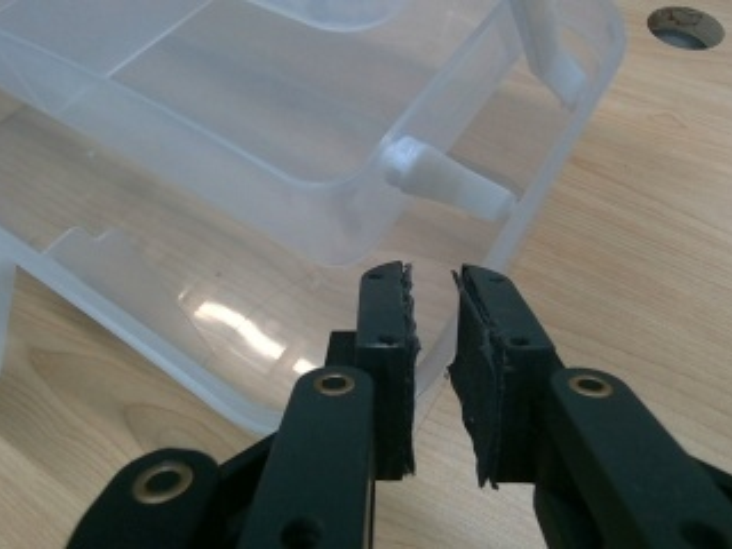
which one is more distant the spot at pixel (717,499) or the spot at pixel (607,113)

the spot at pixel (607,113)

which one is more distant the spot at pixel (726,319) or the spot at pixel (298,83)

the spot at pixel (298,83)

which one is more distant the spot at pixel (573,415) or the spot at pixel (69,328)

the spot at pixel (69,328)

What depth does the camera see the spot at pixel (76,346) at?

22.8 cm

